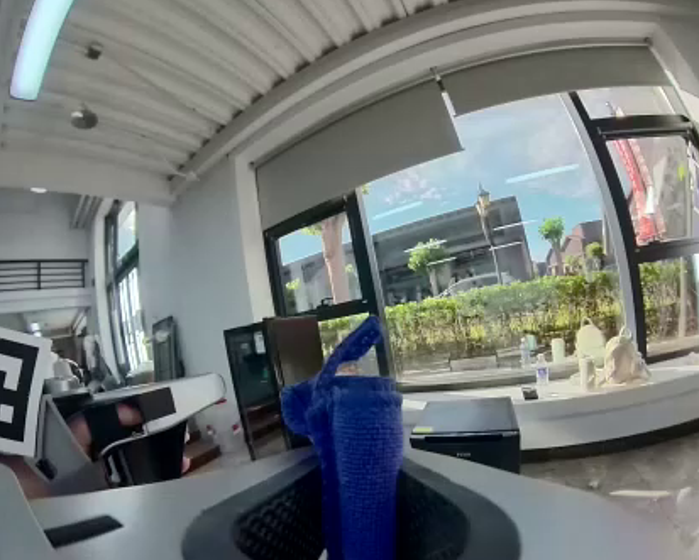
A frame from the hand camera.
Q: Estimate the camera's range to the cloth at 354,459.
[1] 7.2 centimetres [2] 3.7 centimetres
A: [1] 7.2 centimetres
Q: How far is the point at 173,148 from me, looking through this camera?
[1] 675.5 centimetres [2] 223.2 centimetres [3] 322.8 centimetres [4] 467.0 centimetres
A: [2] 223.2 centimetres
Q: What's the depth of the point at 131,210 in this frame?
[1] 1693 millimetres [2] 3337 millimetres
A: [2] 3337 millimetres
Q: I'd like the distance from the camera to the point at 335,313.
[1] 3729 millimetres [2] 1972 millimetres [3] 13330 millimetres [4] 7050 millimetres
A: [2] 1972 millimetres
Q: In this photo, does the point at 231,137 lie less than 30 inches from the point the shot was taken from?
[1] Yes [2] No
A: [2] No
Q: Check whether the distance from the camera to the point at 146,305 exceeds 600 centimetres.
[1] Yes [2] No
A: [2] No
